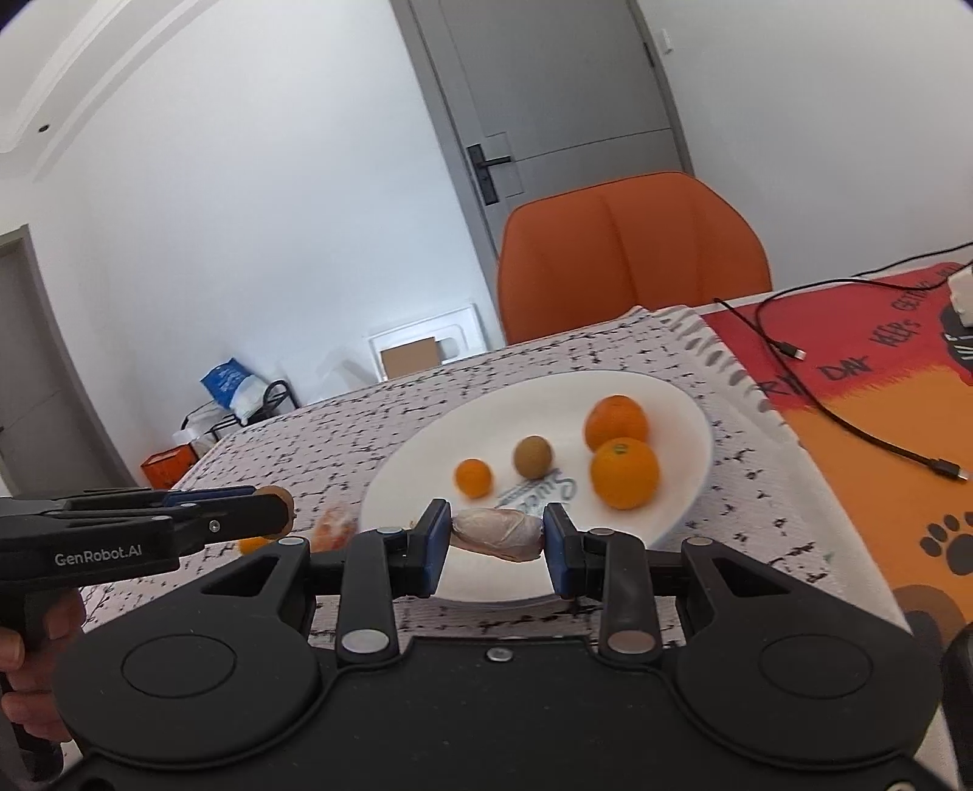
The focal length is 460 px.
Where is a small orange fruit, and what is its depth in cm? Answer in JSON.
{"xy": [474, 479], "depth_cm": 27.5}
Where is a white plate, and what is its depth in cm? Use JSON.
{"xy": [552, 407], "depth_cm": 32.1}
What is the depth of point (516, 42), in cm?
126.7
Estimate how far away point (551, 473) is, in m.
0.28
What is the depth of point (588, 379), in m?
0.32
